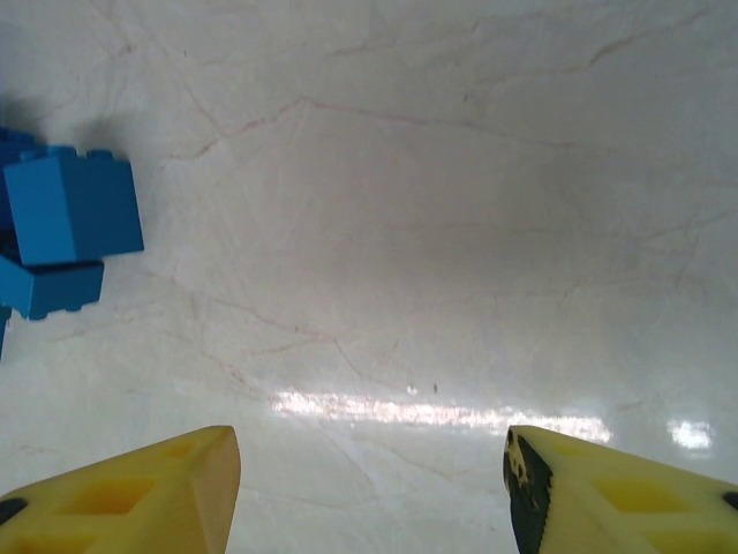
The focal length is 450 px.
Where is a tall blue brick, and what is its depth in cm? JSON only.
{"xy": [73, 202], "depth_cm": 16.6}
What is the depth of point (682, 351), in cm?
12.7
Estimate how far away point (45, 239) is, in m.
0.170
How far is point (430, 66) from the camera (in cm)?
14.0
